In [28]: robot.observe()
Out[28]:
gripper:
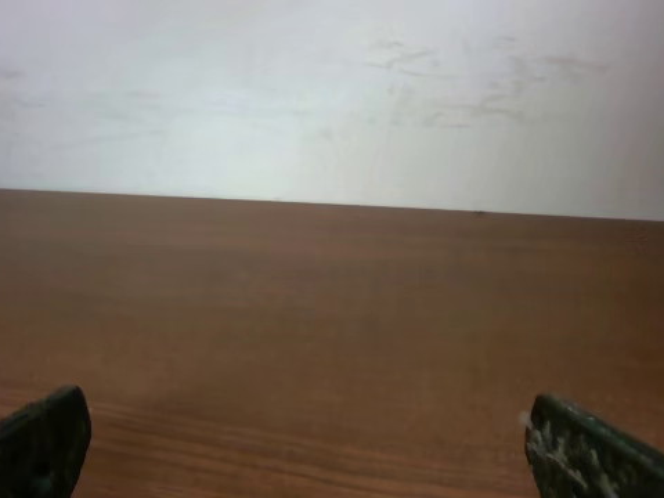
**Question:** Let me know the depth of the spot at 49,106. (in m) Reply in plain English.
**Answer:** I'd say 0.617 m.

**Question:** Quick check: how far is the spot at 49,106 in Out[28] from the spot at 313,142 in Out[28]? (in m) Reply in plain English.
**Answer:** Roughly 0.383 m in a straight line.

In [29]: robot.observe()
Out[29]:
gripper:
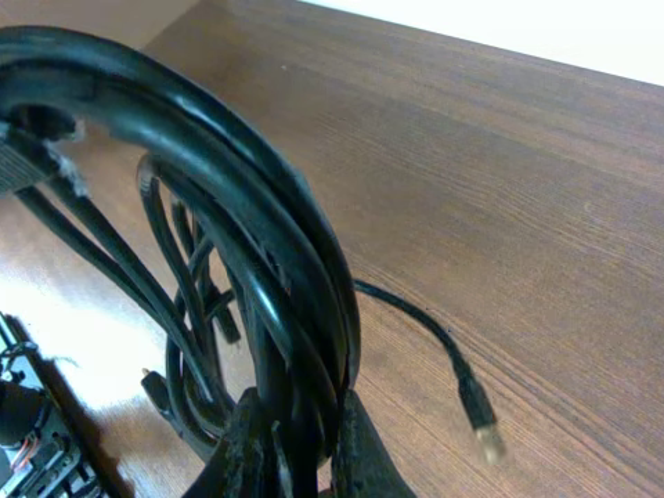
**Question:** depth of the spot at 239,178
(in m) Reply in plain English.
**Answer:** Somewhere near 0.076 m.

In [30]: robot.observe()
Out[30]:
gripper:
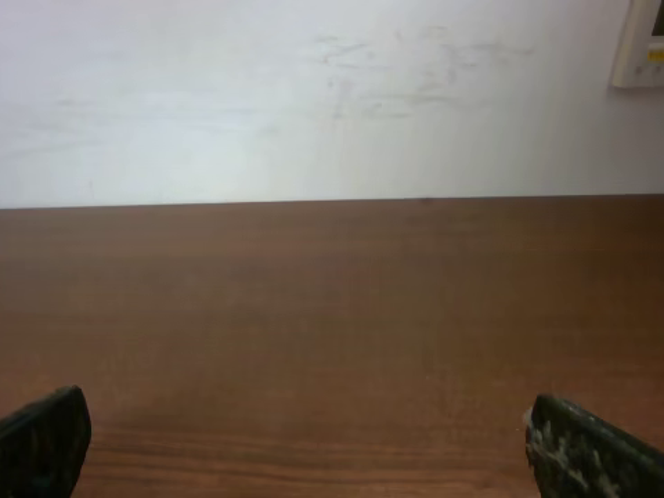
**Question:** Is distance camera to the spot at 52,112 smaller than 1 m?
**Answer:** Yes.

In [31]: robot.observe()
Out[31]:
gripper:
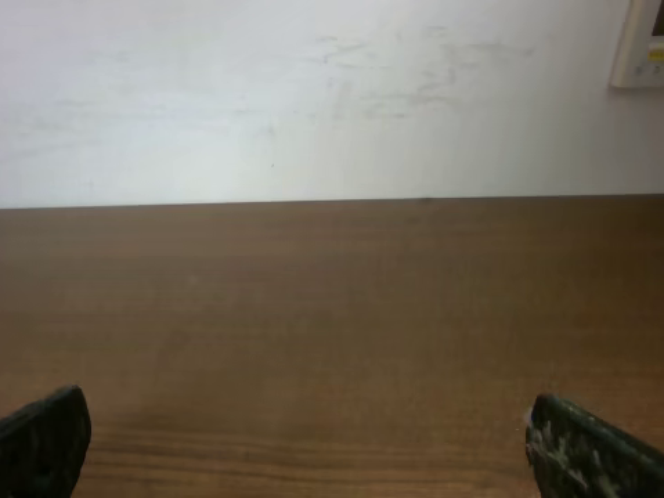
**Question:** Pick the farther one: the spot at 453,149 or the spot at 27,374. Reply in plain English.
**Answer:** That would be the spot at 453,149.

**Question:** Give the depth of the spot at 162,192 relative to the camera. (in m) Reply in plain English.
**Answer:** The spot at 162,192 sits about 0.627 m away.

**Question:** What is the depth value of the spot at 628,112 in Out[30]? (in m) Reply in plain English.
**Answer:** 0.568 m, roughly.

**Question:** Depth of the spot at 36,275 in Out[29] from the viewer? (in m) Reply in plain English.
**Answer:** That's 0.657 m.

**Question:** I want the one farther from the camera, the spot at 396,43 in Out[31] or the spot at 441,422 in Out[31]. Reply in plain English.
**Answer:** the spot at 396,43 in Out[31]

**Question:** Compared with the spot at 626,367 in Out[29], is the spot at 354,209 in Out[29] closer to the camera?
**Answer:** No.

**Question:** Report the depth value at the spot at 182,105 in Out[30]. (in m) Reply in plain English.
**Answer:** Depth: 0.569 m.

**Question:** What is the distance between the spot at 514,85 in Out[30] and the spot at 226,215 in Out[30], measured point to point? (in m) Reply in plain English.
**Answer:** Approximately 0.397 m.

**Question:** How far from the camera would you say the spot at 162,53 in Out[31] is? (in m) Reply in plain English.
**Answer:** Looks like 0.538 m.

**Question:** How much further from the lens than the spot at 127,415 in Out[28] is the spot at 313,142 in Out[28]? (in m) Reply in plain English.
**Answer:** About 0.291 m.

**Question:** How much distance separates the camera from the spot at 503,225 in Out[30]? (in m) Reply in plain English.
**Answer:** 0.550 m or so.

